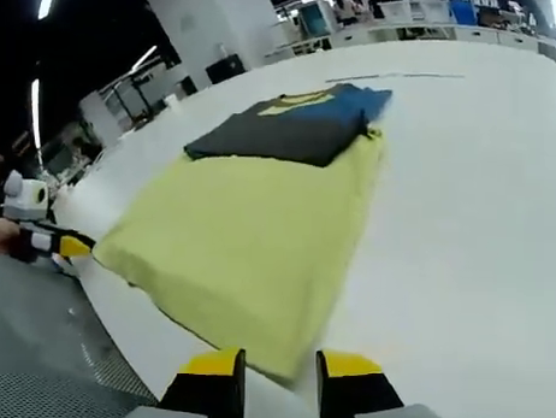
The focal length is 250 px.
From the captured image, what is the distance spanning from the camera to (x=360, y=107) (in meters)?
0.311

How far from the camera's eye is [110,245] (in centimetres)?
31.0

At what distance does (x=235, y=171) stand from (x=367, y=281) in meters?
0.214

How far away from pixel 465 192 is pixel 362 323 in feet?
0.410

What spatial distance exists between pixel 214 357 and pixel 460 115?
13.07 inches

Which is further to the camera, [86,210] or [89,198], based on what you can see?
[89,198]

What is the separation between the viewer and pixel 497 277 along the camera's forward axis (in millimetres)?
98

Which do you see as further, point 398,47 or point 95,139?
point 95,139

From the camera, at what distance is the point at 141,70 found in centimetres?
473.0

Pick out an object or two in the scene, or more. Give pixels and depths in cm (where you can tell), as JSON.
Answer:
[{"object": "table", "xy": [502, 192]}, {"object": "yellow garment", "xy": [249, 239], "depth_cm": 19.9}]

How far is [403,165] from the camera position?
0.201 metres

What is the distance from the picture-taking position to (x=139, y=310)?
0.190 metres

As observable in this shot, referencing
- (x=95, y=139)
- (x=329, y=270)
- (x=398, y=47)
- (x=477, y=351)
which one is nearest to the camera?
(x=477, y=351)

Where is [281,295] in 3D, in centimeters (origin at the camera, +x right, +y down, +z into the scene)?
(0.2, 5.2, 14.8)

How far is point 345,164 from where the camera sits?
8.95 inches

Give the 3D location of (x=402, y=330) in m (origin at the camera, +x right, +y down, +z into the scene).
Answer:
(0.062, 0.058, 0.104)

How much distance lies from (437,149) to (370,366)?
0.663ft

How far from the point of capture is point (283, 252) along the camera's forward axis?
17.5 centimetres
